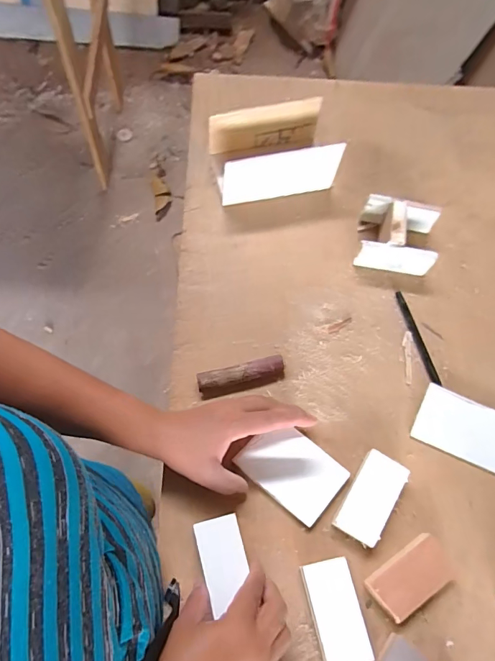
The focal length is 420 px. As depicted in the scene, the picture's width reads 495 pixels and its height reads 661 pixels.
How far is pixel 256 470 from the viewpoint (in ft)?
1.384

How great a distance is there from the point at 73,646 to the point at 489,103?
795mm

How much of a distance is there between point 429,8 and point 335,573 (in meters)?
1.566

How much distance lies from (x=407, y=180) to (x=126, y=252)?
1.055 metres

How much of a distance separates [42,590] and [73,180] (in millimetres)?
1591

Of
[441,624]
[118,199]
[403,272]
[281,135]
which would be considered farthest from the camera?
[118,199]

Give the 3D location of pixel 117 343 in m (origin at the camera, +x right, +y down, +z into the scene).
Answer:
(-0.390, 0.056, 1.245)

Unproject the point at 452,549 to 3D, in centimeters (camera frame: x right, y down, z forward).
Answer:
(20.8, 22.6, 40.8)

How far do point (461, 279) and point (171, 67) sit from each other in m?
1.674

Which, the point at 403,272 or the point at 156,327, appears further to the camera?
the point at 156,327

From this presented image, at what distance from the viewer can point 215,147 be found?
0.598m

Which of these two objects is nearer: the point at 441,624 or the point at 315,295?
the point at 441,624

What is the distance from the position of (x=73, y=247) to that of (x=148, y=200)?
1.012 ft

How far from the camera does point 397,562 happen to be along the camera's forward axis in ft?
1.247

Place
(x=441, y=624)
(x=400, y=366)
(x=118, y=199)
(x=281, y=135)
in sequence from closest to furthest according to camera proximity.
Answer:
(x=441, y=624) < (x=400, y=366) < (x=281, y=135) < (x=118, y=199)

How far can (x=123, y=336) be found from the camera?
1.259 metres

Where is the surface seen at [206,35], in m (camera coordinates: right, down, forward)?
(-0.176, -1.105, 1.919)

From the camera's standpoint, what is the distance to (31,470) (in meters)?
0.220

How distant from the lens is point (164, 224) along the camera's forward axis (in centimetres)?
153.0

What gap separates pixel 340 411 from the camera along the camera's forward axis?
1.537 ft

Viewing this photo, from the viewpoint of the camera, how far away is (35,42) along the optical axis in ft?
5.891

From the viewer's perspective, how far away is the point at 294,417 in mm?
394

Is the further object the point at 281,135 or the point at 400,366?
the point at 281,135
